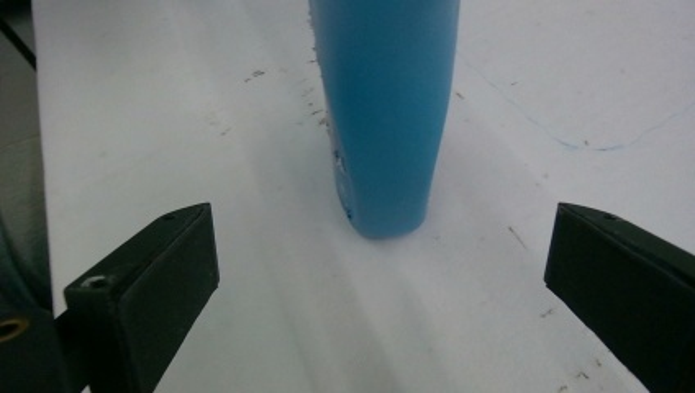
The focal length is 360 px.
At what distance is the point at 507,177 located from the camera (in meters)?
0.210

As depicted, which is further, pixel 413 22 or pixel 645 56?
pixel 645 56

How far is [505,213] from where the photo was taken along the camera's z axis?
0.198 metres

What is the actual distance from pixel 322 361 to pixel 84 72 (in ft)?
0.996

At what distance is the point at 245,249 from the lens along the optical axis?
0.202m

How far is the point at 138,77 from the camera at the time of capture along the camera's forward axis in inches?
11.25

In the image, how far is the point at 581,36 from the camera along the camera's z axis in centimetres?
26.4

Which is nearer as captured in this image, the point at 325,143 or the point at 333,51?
the point at 333,51

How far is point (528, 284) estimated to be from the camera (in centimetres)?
17.8

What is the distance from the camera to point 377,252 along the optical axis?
19.4 centimetres

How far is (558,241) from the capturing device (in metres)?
0.091

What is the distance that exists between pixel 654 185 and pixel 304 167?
0.202m

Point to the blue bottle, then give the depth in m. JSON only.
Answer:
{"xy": [382, 115], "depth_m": 0.122}

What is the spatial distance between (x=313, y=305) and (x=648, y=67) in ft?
0.895

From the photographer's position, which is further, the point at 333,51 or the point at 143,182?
the point at 143,182

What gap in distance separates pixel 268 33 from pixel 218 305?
0.737ft

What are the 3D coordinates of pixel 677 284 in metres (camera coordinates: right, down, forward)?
(0.057, 0.015, 0.061)

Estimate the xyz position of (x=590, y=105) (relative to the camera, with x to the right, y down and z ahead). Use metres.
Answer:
(0.159, -0.059, 0.231)
